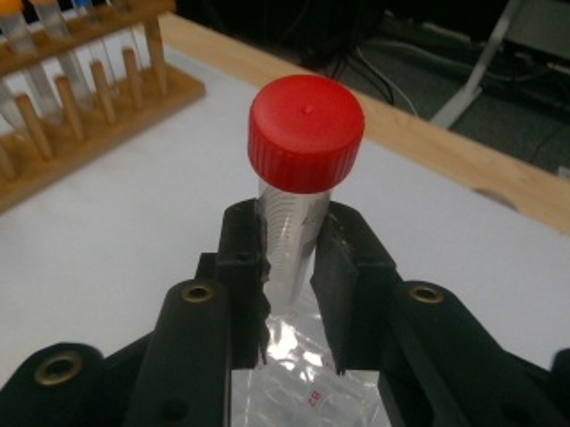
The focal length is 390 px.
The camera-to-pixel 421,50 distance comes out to 183cm.
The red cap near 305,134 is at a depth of 6cm.
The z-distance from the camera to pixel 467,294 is 27cm.
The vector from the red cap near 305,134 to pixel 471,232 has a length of 29cm.
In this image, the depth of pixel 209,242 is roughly 28cm.
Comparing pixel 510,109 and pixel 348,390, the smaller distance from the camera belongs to pixel 348,390.
